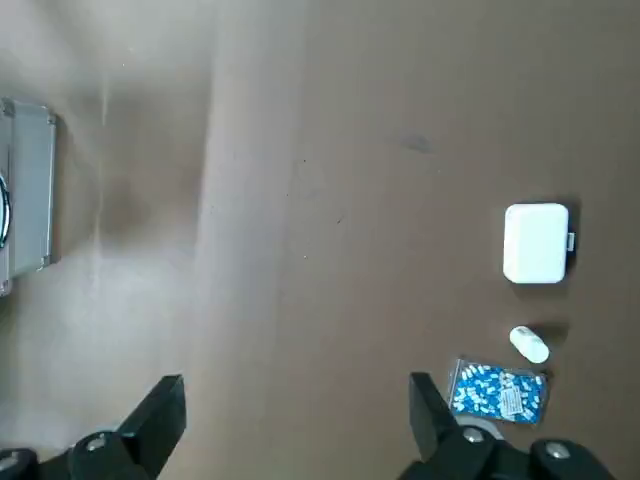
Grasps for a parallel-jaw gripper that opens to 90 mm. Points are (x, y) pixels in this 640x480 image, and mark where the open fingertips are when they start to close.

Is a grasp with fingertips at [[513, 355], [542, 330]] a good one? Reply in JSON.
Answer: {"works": true}

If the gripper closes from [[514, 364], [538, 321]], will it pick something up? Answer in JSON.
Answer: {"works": true}

